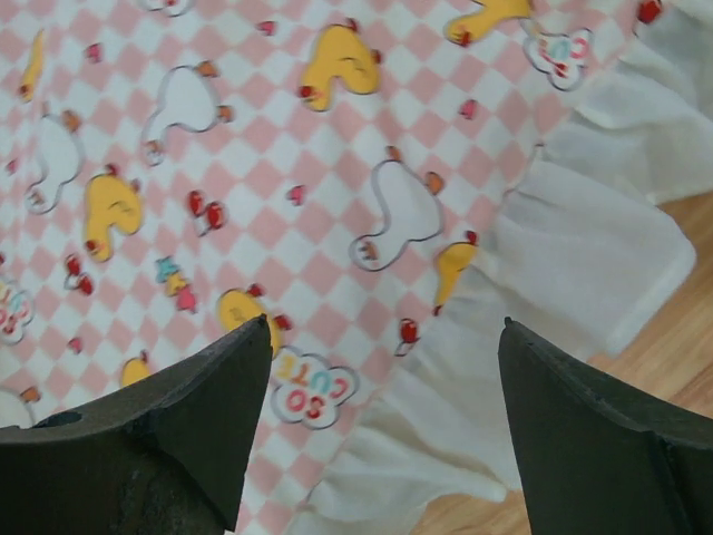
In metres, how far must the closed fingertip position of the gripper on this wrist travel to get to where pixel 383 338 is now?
0.08

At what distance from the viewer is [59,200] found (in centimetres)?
27.9

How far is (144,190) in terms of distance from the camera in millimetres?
254

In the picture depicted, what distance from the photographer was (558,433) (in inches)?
3.76

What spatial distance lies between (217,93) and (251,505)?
200 mm

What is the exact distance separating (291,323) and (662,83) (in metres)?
0.21

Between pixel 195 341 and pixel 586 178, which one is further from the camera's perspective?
pixel 195 341

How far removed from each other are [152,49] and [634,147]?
9.81 inches

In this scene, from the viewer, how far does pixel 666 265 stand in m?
0.20

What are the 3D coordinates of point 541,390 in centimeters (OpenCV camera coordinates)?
(4.2, 2.8, 10.6)

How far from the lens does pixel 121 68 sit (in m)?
0.25

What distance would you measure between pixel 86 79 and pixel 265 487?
0.23 m

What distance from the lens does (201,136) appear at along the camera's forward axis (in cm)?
23.3

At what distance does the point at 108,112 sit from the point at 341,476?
222 millimetres

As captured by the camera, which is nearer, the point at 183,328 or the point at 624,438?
the point at 624,438

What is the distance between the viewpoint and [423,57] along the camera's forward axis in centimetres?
24.4

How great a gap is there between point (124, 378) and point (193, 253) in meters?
0.09

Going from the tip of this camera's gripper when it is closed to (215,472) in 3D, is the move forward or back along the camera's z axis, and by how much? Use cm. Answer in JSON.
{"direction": "back", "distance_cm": 4.6}

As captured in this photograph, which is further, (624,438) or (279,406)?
(279,406)

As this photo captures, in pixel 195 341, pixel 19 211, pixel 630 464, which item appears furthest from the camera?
pixel 19 211

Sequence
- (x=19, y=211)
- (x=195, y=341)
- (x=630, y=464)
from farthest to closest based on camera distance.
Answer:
1. (x=19, y=211)
2. (x=195, y=341)
3. (x=630, y=464)

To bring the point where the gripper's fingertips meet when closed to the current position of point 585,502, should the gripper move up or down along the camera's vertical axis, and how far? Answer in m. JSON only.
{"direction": "down", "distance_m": 0.023}

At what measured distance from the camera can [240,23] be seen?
0.25 metres

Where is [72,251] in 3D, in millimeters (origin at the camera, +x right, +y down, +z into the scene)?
(-158, -9, 280)

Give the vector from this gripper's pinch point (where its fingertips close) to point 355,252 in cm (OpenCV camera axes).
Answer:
(-0.9, -2.6, 7.4)

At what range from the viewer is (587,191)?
0.22 metres

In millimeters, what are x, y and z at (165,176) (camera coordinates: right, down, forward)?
(-94, -45, 244)
